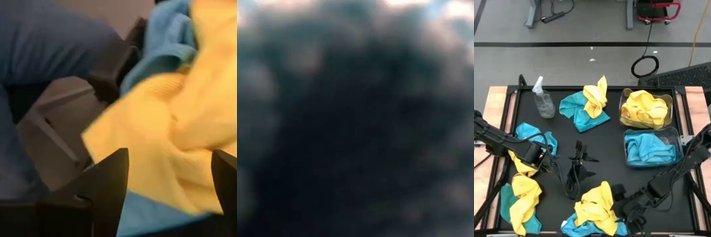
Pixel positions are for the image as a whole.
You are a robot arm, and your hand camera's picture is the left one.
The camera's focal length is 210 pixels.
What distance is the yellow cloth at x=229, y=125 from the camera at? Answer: Roughly 0.124 m
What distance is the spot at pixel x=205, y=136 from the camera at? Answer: Roughly 0.126 m
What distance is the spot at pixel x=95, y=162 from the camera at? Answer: Roughly 0.154 m
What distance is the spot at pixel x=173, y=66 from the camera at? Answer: Roughly 0.164 m
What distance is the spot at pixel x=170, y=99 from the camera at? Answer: Roughly 0.141 m
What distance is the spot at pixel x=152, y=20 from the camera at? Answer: Roughly 0.205 m
